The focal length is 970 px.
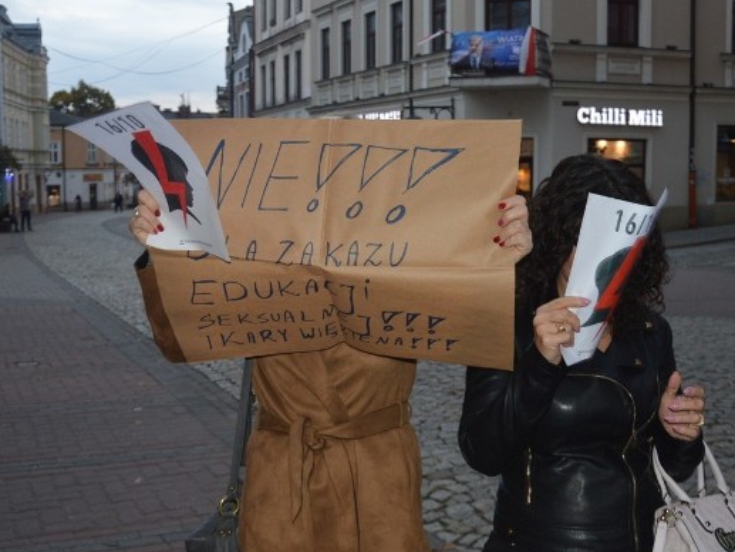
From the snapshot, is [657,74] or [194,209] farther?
[657,74]

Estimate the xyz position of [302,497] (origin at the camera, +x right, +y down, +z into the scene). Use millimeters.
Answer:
(-174, 589, 2600)

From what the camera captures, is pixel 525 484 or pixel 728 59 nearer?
pixel 525 484

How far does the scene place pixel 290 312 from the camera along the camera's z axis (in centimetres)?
253

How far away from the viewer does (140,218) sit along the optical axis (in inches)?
101

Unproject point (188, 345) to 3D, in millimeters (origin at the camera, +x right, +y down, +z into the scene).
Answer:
(-476, 183, 2600)

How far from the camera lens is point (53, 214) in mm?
74128

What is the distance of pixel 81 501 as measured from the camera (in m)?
6.10

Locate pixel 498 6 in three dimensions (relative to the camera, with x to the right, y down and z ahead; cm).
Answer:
(355, -731, 2628)

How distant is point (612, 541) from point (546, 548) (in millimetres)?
164

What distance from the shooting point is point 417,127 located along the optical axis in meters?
2.44

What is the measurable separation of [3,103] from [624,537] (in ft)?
218

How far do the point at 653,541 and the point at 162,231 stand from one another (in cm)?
149

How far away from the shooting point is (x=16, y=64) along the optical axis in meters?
68.2

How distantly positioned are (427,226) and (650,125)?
25.5 metres

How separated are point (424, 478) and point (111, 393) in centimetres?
415

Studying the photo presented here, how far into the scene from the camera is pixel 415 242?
2398 millimetres

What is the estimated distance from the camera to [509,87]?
82.5 feet

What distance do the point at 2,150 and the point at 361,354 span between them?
44.8 meters

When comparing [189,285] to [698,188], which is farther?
[698,188]

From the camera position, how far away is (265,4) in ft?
154
